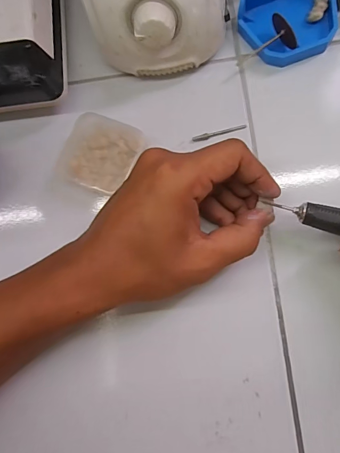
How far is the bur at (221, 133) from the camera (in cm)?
28.5
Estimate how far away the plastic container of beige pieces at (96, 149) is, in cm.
27.9
